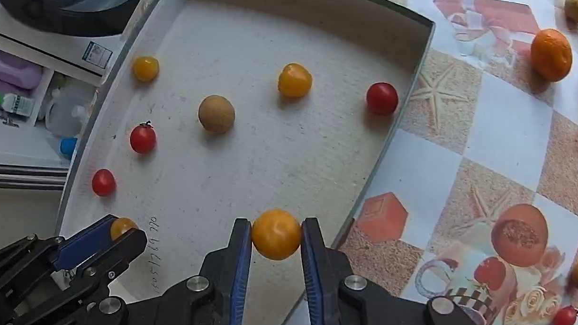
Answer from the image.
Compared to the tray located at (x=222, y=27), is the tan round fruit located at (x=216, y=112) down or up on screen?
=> down
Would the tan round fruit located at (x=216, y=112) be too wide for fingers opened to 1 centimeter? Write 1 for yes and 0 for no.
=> 1
